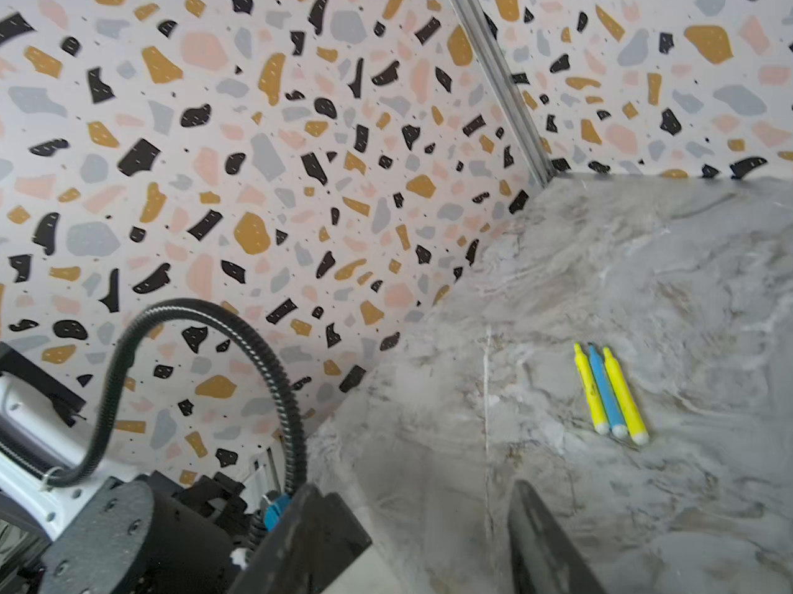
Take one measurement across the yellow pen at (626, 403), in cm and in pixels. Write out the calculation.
True size ≈ 11.3 cm
Edges: (603, 348), (643, 444)
Apparent size = √((643 − 603)² + (444 − 348)²) = 104 px
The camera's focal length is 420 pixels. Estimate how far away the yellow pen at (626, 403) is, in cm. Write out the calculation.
Depth = focal length × true size ÷ apparent size = 420 × 11.3 ÷ 104 = 45.6 cm
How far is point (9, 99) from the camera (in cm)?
54.2
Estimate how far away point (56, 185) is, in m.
0.58
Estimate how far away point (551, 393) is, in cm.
51.6
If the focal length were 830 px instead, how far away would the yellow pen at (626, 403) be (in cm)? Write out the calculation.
Depth = focal length × true size ÷ apparent size = 830 × 11.3 ÷ 104 = 90.2 cm
